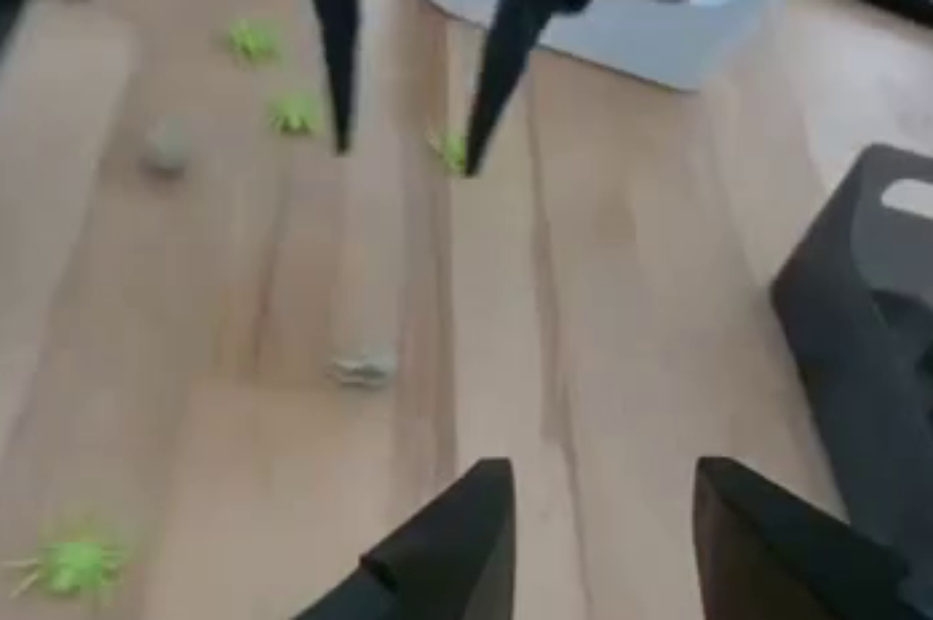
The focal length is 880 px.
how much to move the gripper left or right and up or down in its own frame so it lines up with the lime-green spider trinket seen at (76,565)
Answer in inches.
5.3 inches to the left, 3.5 inches down.
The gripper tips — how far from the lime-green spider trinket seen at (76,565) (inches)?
7.6 inches.
